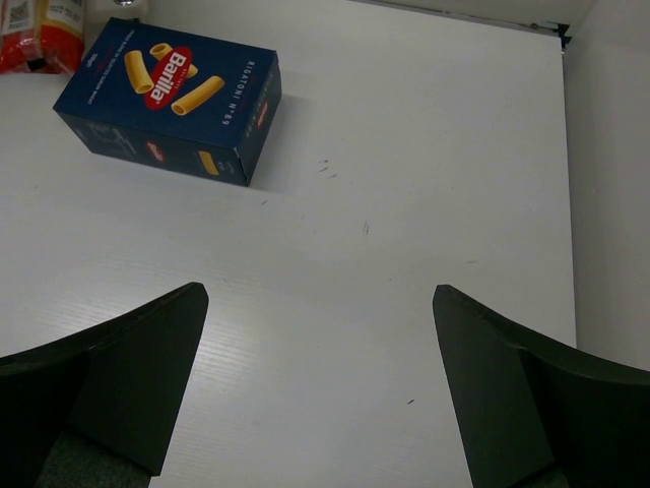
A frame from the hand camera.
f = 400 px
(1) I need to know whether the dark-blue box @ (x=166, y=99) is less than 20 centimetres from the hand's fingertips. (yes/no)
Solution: No
